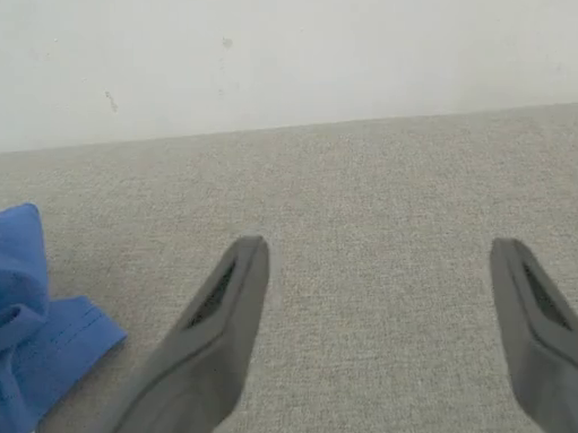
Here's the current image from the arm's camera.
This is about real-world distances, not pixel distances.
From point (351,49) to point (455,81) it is 10.6 cm.
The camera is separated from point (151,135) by 59.7 cm.
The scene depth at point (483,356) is 21.1 cm.
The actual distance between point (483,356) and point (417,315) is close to 3.5 cm.
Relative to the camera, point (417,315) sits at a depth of 23.6 cm.
